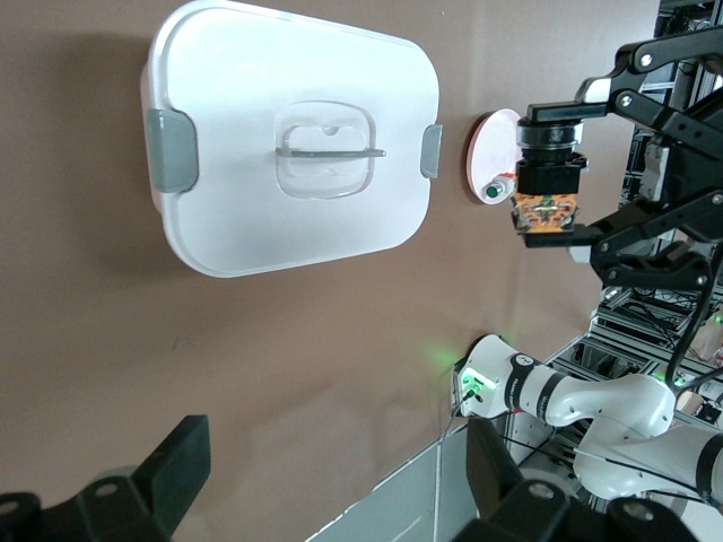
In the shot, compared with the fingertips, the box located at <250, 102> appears higher.
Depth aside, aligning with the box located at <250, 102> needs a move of 0.09 metres to the left and 0.20 metres up.
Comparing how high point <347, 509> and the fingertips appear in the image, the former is lower.
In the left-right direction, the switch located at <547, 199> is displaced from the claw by 0.15 metres to the right.
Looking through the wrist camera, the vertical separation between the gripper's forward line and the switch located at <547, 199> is 0.11 metres up.
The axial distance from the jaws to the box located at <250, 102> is 0.24 metres.
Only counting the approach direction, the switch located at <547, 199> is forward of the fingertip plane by 0.18 metres.
